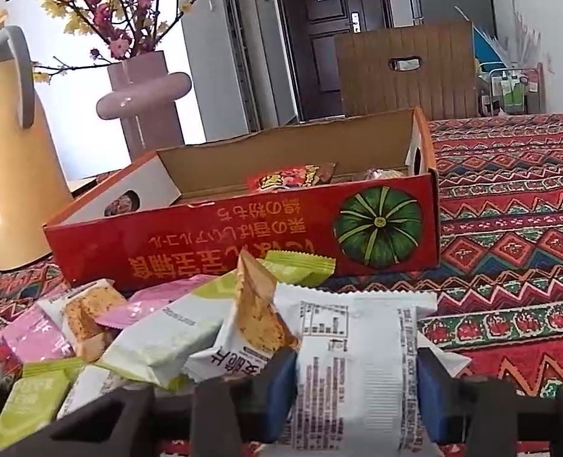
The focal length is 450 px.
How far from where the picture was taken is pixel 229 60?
3377 mm

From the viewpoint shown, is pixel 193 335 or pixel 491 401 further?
pixel 193 335

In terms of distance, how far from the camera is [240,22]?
3.660m

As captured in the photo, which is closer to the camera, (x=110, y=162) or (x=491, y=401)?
(x=491, y=401)

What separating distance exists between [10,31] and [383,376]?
52.1cm

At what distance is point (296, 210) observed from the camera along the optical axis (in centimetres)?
29.1

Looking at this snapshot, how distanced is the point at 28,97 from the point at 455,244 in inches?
18.47

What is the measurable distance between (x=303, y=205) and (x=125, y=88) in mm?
436

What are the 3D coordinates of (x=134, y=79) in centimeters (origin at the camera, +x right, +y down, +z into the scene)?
(-21.4, -21.2, 59.8)

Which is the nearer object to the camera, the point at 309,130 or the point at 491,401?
the point at 491,401

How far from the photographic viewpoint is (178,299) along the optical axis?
0.791ft

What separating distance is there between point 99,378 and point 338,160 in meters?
0.360

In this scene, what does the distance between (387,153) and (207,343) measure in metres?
0.345

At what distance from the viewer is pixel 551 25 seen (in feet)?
4.829

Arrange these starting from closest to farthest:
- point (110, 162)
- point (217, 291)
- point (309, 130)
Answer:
point (217, 291), point (309, 130), point (110, 162)

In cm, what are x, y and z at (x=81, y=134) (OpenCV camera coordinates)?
(-149.1, -69.5, 305.7)

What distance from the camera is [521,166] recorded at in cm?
43.7

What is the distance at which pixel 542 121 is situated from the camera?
0.596 meters

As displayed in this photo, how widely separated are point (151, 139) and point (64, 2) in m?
0.241

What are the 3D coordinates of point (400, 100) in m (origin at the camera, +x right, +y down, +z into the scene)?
(0.318, -0.356, 1.183)

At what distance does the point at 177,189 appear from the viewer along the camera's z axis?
56.4 centimetres

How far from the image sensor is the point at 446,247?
12.44 inches

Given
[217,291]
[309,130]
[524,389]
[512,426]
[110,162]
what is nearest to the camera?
[512,426]
